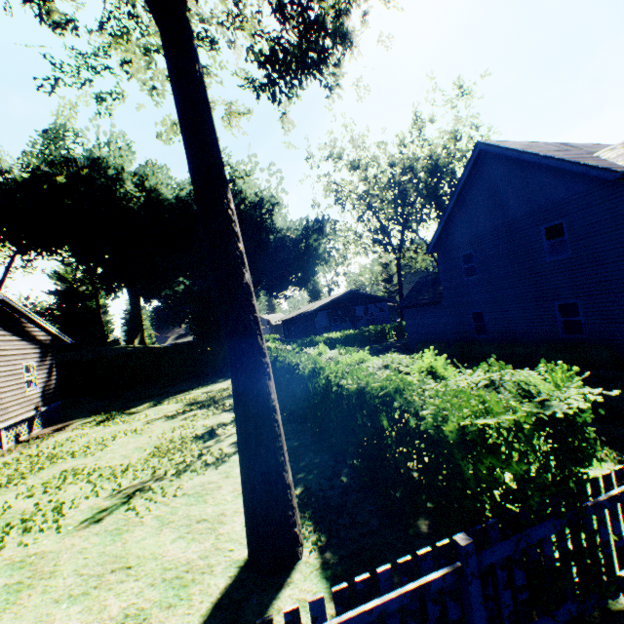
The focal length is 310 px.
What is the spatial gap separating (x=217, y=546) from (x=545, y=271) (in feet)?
54.0

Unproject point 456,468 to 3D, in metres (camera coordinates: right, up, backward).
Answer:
(1.57, -1.70, -3.38)

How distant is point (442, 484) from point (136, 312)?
163 ft

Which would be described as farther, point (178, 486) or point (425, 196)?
point (425, 196)

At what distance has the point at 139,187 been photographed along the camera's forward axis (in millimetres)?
35875

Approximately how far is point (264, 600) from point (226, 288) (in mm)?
4081

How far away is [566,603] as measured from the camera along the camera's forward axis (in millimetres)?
3020

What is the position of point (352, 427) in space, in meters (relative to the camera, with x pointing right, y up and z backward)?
(0.76, -2.18, -5.88)

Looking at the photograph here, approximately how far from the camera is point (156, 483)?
7762mm

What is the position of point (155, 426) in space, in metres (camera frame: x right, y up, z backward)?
(-6.65, -4.87, -13.27)

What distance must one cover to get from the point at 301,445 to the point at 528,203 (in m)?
15.0

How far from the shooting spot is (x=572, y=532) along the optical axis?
3.06 meters

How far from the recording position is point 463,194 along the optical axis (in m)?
18.2

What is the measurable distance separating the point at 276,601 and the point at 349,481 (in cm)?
284

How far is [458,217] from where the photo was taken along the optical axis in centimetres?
1881

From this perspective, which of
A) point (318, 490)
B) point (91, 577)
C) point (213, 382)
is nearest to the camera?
point (91, 577)

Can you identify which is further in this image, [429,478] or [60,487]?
[60,487]

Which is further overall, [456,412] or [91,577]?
[91,577]

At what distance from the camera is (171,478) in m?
7.91

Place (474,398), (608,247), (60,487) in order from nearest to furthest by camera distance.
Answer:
(474,398) < (60,487) < (608,247)

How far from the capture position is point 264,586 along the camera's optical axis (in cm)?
413

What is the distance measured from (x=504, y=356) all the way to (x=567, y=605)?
1450 cm

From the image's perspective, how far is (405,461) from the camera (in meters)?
4.33
